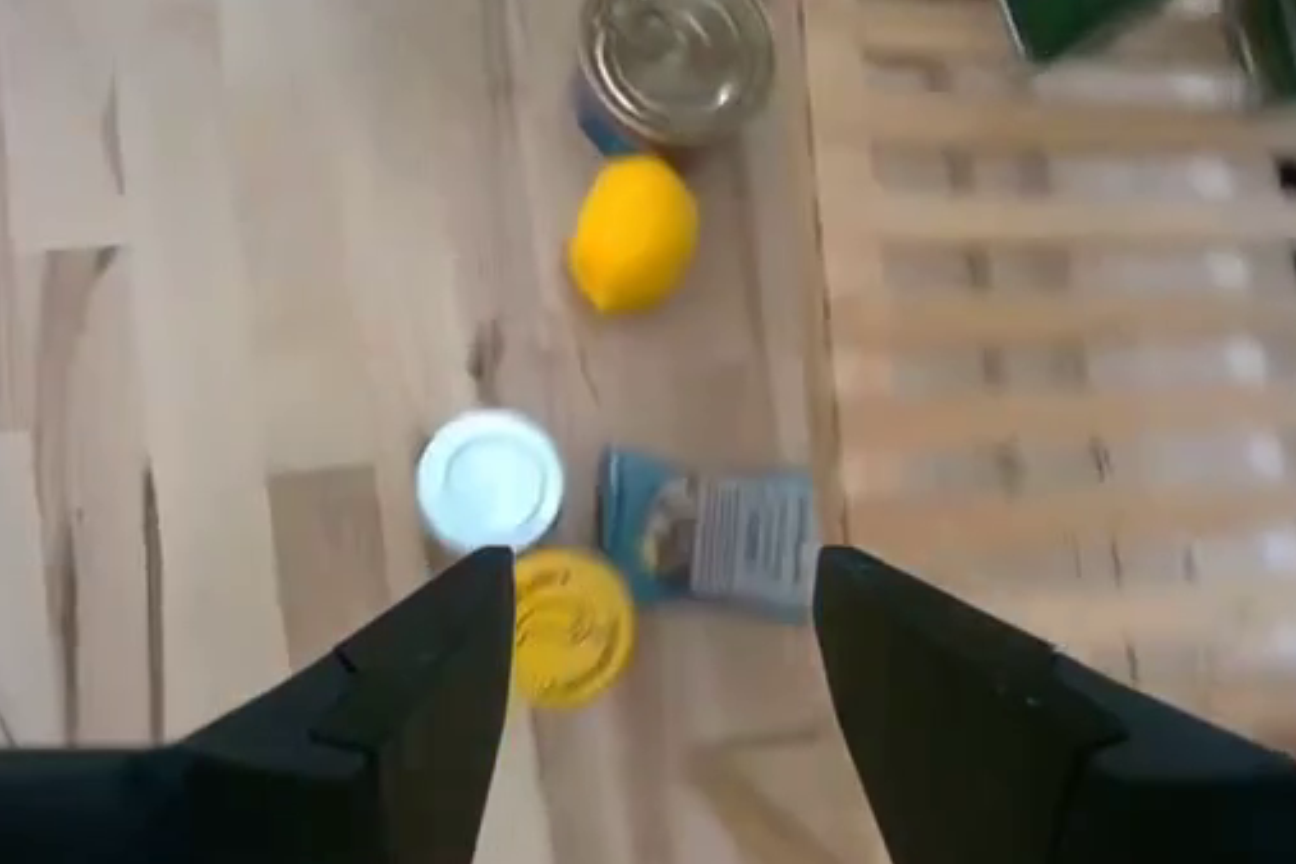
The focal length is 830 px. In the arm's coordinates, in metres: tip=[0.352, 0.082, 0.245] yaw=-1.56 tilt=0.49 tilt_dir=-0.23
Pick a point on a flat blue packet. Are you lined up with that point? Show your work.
Flat blue packet: pixel (714, 535)
Spot straight below the gripper: (546, 561)
Error right in the image ~ 0.068 m
Error up in the image ~ 0.011 m
Image right, in the arm's axes = (cos(yaw), sin(yaw)) = (cos(-1.56), sin(-1.56)) = (0.011, -1.000)
Image up, in the arm's axes = (-sin(yaw), cos(yaw)) = (1.000, 0.011)
Move = error right * image right + error up * image up = 0.068 * (0.011, -1.000) + 0.011 * (1.000, 0.011) = (0.012, -0.068) m
Goal = tip + move = (0.352, 0.082) + (0.012, -0.068) = (0.364, 0.014) m
Distance to move = sqrt(0.012**2 + (-0.068)**2) = 0.069 m
Lined up (within 0.02 m)? 0.069 >= 0.02, so no
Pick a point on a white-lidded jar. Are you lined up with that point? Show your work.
White-lidded jar: pixel (489, 479)
Spot straight below the gripper: (546, 561)
Error right in the image ~ -0.026 m
Error up in the image ~ 0.026 m
Image right, in the arm's axes = (cos(yaw), sin(yaw)) = (cos(-1.56), sin(-1.56)) = (0.011, -1.000)
Image up, in the arm's axes = (-sin(yaw), cos(yaw)) = (1.000, 0.011)
Move = error right * image right + error up * image up = -0.026 * (0.011, -1.000) + 0.026 * (1.000, 0.011) = (0.026, 0.026) m
Goal = tip + move = (0.352, 0.082) + (0.026, 0.026) = (0.378, 0.108) m
Distance to move = sqrt(0.026**2 + 0.026**2) = 0.037 m
Lined up (within 0.02 m)? 0.037 >= 0.02, so no
